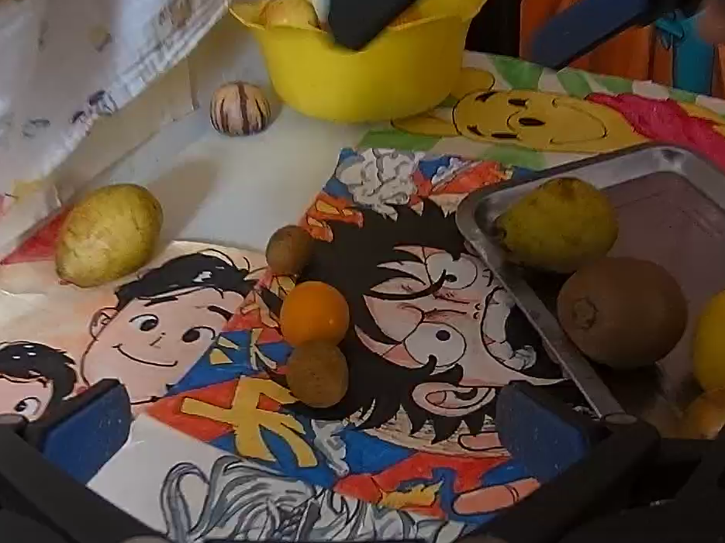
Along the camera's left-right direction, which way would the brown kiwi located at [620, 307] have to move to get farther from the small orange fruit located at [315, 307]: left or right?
Right.

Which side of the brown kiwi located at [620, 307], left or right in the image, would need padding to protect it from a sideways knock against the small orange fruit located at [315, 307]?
Left.

